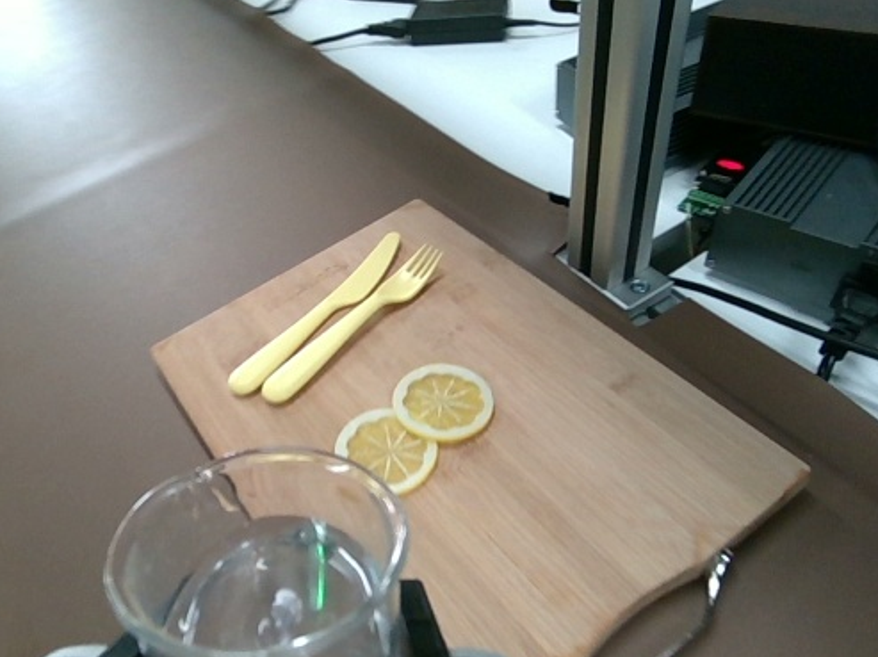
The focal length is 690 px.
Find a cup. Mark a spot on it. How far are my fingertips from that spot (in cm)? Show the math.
Where the fingertips would meet: at (301, 615), depth ~ 16.4 cm
Cup: at (253, 570), depth ~ 15.6 cm
Ahead = object depth - fingertip depth = 15.6 - 16.4 = -0.8 cm
Right of the fingertips ~ -1.0 cm
Down from the fingertips ~ -1.3 cm
Total distance = sqrt(ahead**2 + right**2 + down**2) = sqrt((-0.8)**2 + (-1.0)**2 + (-1.3)**2) = 1.8 cm
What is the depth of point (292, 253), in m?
0.558
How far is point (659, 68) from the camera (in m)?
0.349
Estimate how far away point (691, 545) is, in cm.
32.6
